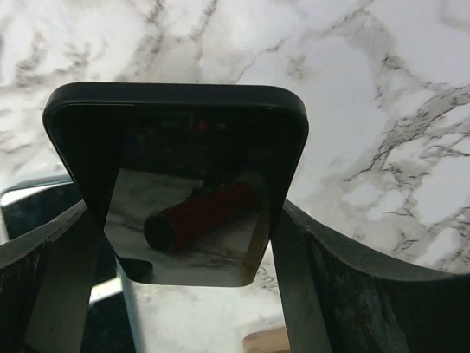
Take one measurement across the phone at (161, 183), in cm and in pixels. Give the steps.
Physical span ~ 7.1 cm
Edges: (76, 182), (289, 186)
Span in the image = sqrt((289 - 76)**2 + (186 - 182)**2) = 213 px
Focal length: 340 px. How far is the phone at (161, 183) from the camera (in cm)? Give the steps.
Depth = focal length * physical span / span in the image = 340 * 7.1 / 213 = 11.3 cm
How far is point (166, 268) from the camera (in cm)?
16.8
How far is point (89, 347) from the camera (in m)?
0.234
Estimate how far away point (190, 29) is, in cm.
21.3
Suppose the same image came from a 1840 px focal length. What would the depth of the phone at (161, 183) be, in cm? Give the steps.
Depth = focal length * physical span / span in the image = 1840 * 7.1 / 213 = 61.3 cm
